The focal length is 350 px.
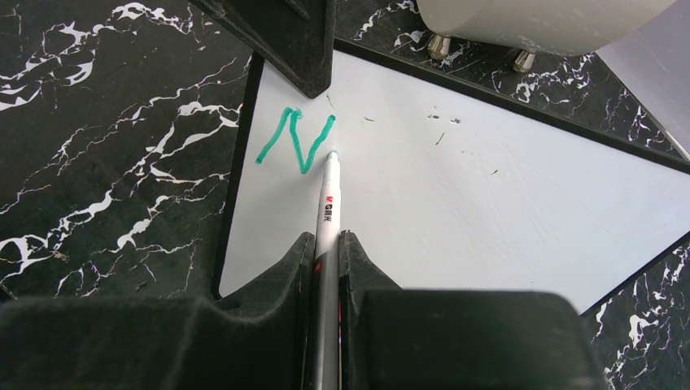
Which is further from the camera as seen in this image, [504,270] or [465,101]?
[504,270]

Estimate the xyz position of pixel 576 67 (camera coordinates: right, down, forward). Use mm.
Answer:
(330, -188, 499)

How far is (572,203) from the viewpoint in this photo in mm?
213

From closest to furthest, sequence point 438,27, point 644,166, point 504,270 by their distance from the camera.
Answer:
1. point 644,166
2. point 504,270
3. point 438,27

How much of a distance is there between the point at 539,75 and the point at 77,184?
532 millimetres

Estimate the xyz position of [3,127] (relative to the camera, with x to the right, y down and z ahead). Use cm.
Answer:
(-26.1, -5.4, 26.7)

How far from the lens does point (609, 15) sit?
12.30 inches

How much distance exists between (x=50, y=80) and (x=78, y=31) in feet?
0.166

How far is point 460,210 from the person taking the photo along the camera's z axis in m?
0.214

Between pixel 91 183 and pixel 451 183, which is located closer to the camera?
pixel 451 183

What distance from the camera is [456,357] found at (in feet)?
0.098

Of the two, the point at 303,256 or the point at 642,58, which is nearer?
the point at 303,256

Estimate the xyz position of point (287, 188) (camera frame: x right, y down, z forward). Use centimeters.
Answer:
(-3.3, -0.6, 20.1)

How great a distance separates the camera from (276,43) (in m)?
0.141

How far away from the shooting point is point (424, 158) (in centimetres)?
19.1

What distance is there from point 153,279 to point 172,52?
20.4 cm

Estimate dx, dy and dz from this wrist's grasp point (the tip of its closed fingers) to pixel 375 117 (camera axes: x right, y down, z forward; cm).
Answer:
(2.3, -5.8, 2.7)

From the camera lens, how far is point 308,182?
199 millimetres

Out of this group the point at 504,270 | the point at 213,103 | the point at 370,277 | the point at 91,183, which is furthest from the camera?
the point at 213,103

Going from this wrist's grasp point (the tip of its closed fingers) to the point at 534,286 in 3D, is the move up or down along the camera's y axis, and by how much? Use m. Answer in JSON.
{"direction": "down", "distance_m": 0.048}

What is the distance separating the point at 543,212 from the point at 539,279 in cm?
6.8

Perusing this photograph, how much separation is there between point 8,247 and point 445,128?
1.019 feet

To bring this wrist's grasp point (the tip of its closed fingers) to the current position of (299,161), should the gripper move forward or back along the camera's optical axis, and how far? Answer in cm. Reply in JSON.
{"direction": "forward", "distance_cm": 4.1}

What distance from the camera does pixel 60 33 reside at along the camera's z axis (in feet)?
0.966

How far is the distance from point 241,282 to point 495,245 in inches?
6.96

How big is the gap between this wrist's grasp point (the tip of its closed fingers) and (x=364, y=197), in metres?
0.063

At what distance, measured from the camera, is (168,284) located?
278 millimetres
